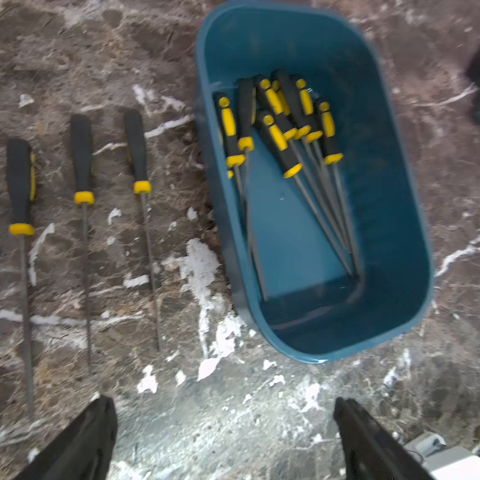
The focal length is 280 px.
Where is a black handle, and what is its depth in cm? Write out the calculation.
Position in the image: (20, 154)
Opposite edges: (20, 139), (20, 234)
Apparent span = 234 − 139 = 95 px
True span ≈ 6.1 cm
Depth = focal length × true span ÷ apparent span = 280 × 6.1 ÷ 95 = 18.0 cm
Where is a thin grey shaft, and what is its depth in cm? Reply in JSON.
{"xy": [85, 219], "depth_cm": 20.4}
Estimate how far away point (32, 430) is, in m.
0.184
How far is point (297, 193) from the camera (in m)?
0.273
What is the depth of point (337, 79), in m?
0.272
